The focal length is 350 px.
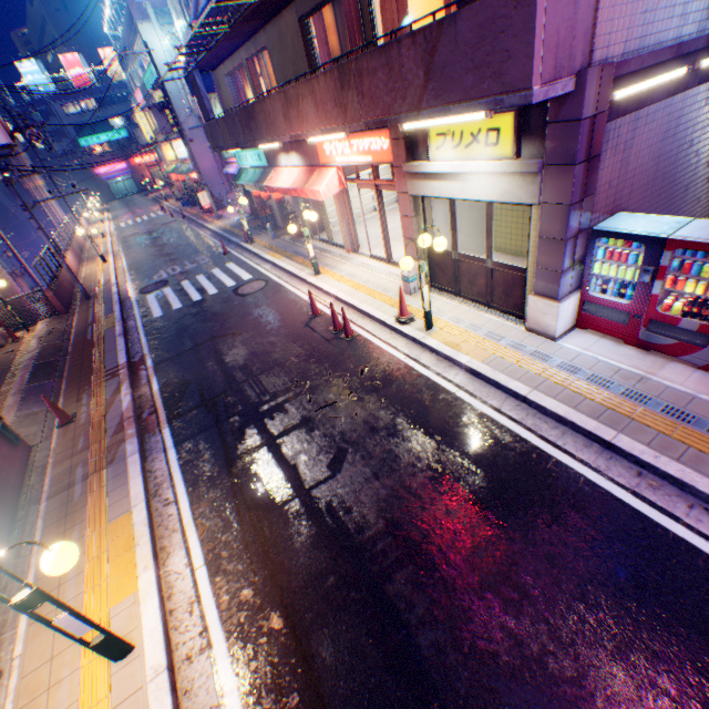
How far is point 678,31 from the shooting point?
567 centimetres

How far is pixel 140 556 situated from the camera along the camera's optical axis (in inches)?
206

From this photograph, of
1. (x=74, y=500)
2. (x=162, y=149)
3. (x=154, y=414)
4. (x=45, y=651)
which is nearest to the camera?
(x=45, y=651)

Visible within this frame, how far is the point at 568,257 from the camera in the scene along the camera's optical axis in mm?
6336

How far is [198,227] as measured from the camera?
26.3 m

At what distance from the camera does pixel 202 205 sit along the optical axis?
27.6 m

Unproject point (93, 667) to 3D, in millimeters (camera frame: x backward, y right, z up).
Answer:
(-4191, -3085, -3700)

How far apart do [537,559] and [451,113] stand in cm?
659

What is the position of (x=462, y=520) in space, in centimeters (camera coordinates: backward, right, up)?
(-489, 149, -228)

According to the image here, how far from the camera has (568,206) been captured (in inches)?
227

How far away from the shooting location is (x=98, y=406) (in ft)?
29.0

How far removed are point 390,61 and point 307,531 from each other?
26.0ft

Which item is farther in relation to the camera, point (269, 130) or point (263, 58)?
point (263, 58)

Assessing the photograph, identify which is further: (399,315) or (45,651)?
(399,315)

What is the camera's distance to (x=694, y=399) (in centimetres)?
541

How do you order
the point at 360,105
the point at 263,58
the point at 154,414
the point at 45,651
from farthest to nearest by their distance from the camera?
the point at 263,58 > the point at 154,414 > the point at 360,105 > the point at 45,651

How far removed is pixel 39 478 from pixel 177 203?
4011 centimetres

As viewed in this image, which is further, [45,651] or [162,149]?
[162,149]

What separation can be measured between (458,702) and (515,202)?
7150 millimetres

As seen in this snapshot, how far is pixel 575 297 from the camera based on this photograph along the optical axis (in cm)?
689

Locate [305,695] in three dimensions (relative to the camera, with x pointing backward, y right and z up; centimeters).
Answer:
(-376, -52, -361)

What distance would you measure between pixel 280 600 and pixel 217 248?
1922 cm

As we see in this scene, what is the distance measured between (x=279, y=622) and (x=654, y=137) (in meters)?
9.93
